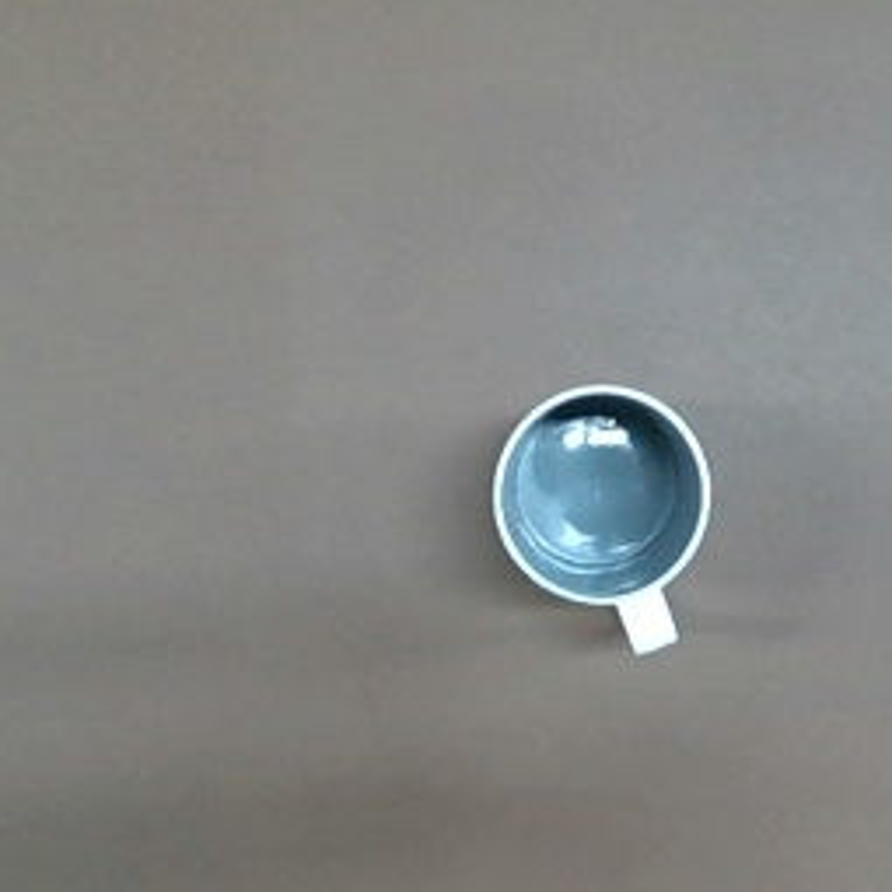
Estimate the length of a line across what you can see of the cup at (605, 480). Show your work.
Physical size ≈ 9.0 cm
Opposite edges: (575, 599), (629, 389)
Size in pixels = √((629 − 575)² + (599 − 389)²) = 217 px
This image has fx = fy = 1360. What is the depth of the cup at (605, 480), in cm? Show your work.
Depth = focal length × physical size ÷ size in pixels = 1360 × 9.0 ÷ 217 = 56.4 cm
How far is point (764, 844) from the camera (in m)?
0.625
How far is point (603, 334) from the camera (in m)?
0.597
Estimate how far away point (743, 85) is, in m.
0.583
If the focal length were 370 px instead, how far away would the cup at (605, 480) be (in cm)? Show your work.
Depth = focal length × physical size ÷ size in pixels = 370 × 9.0 ÷ 217 = 15.3 cm
